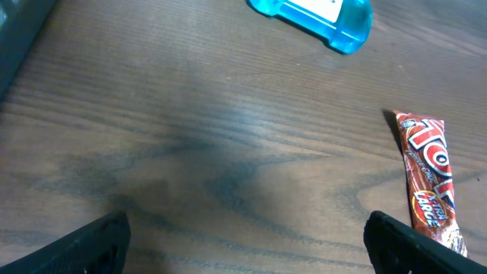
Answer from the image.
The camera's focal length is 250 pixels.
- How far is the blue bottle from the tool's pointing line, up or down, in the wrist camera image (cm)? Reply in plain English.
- 7.1 centimeters up in the wrist view.
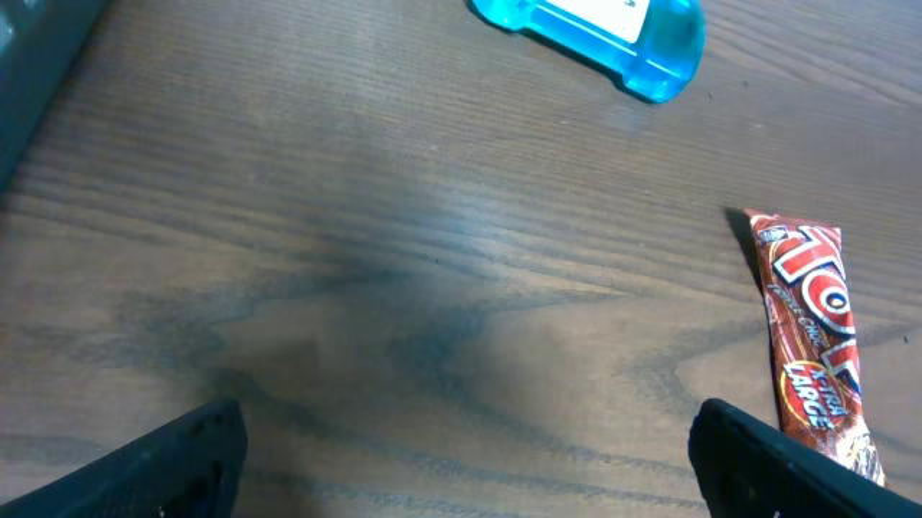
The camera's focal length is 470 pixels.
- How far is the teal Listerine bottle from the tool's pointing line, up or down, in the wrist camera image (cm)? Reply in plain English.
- 7.0 centimeters up in the wrist view.
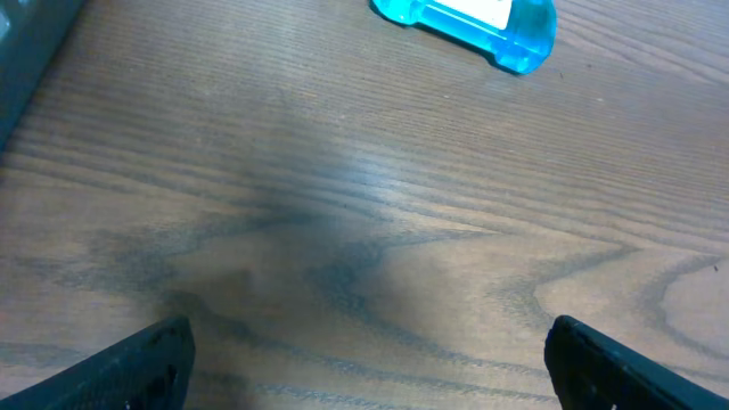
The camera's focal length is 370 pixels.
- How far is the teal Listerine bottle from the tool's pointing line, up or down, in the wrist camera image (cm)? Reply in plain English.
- 7.2 centimeters up in the wrist view.
